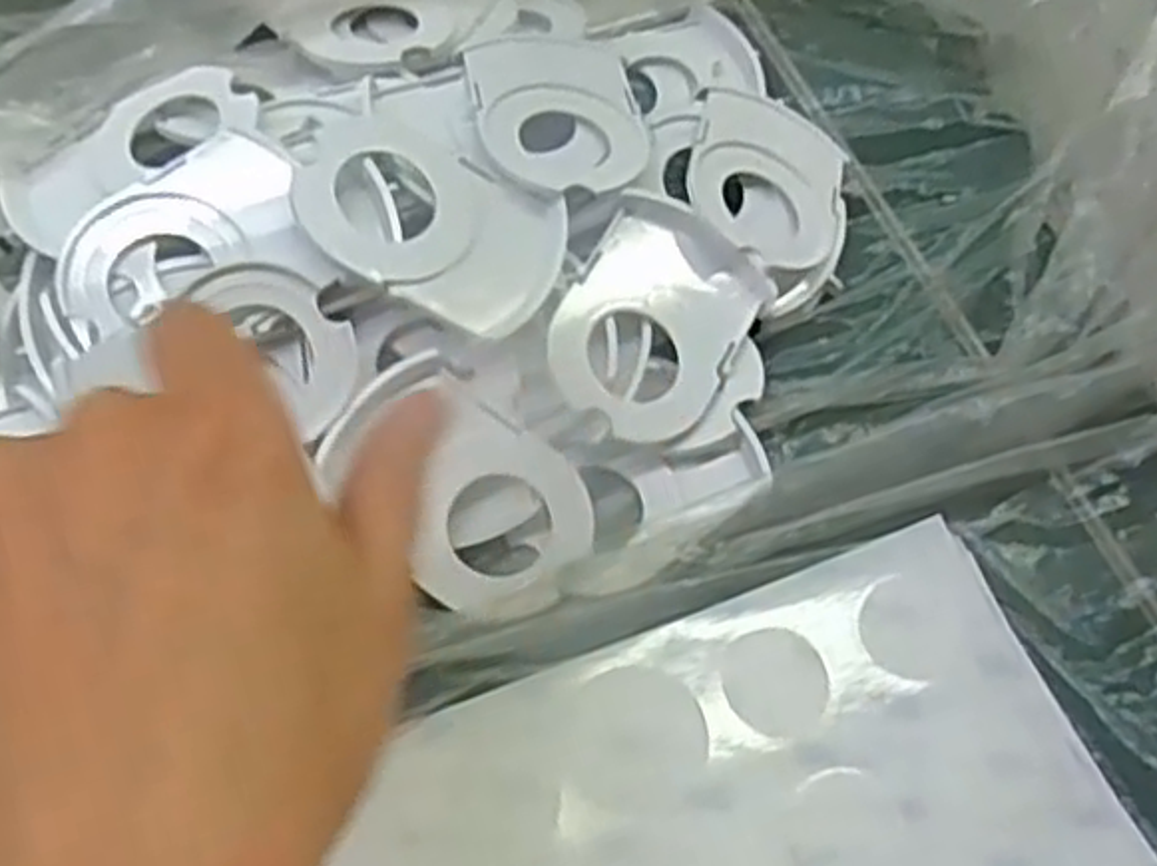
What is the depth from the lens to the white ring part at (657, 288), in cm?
36.1
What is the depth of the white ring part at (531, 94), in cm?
38.5
